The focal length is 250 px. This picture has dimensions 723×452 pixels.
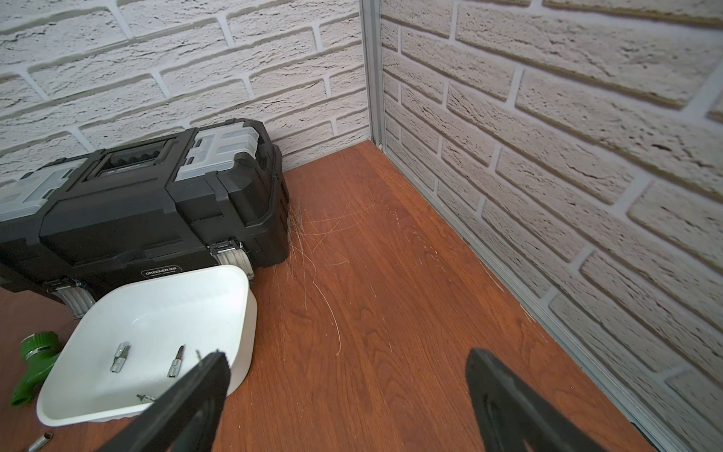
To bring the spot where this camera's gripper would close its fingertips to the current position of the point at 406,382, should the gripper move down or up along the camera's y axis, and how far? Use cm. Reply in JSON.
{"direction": "down", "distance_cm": 13.0}

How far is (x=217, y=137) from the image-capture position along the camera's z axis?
0.40 m

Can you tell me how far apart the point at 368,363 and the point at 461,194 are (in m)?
0.31

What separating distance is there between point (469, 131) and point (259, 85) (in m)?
0.42

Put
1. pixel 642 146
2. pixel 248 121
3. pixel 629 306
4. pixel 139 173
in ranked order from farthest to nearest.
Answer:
pixel 248 121
pixel 139 173
pixel 629 306
pixel 642 146

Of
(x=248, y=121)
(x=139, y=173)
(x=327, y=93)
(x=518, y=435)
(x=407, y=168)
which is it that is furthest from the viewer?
(x=407, y=168)

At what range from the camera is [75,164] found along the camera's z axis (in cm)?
42.1

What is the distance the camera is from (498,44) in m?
0.29

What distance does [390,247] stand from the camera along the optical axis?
17.12 inches

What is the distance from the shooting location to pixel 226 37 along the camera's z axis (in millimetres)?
468

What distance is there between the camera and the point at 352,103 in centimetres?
61.9

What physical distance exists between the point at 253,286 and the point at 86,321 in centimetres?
22.0

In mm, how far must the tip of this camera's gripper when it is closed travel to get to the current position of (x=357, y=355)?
265

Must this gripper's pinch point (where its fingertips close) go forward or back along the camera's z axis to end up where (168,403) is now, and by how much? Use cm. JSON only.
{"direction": "back", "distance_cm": 2.6}

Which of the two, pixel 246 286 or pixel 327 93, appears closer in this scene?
pixel 246 286

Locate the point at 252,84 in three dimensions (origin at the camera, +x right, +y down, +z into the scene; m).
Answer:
(-0.202, -0.266, 0.525)

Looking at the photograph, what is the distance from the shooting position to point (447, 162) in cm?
46.4

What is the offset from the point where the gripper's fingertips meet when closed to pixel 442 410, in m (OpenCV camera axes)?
(0.103, 0.146, 0.189)

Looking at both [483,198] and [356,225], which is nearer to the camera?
[483,198]

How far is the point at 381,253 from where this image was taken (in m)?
0.43

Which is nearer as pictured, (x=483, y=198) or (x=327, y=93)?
(x=483, y=198)

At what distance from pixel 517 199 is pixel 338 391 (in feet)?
1.09

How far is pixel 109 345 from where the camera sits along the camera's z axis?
0.38m

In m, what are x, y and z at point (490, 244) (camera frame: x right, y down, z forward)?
(0.242, 0.035, 0.436)

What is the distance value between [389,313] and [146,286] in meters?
0.36

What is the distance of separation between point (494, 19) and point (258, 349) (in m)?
0.48

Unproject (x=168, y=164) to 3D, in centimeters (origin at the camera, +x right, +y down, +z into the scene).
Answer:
(-26.2, -7.7, 36.5)
